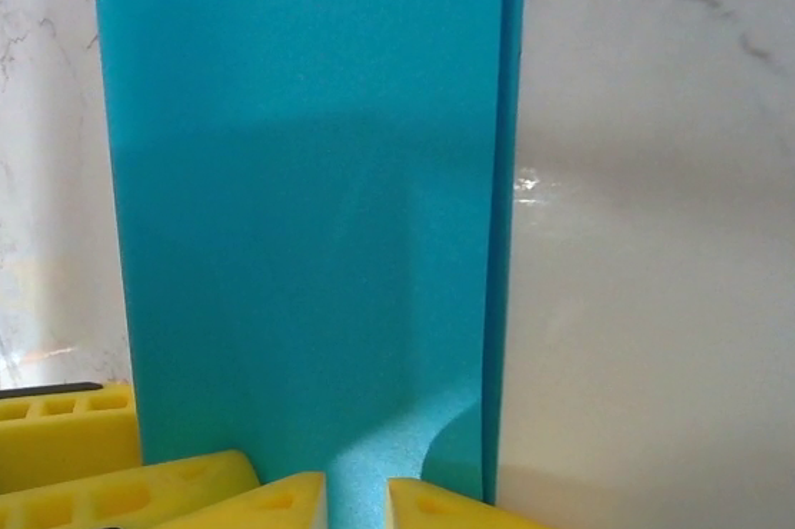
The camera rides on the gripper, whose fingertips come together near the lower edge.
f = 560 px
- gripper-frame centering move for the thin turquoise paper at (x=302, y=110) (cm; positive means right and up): -1.0, 5.9
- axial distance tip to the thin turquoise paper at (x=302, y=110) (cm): 3.1
